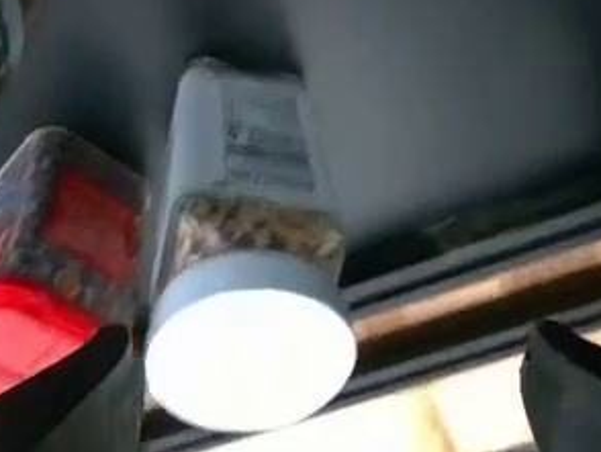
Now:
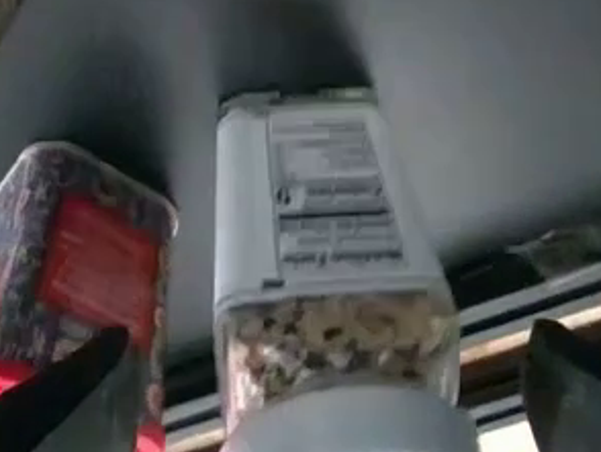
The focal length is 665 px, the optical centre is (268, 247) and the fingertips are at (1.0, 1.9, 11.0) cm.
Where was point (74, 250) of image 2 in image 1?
[71, 208]
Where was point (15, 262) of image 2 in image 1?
[26, 214]
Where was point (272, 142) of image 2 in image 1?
[226, 97]
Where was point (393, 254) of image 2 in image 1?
[308, 188]
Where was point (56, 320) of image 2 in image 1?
[58, 256]
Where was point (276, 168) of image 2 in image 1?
[228, 115]
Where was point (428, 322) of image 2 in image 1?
[326, 232]
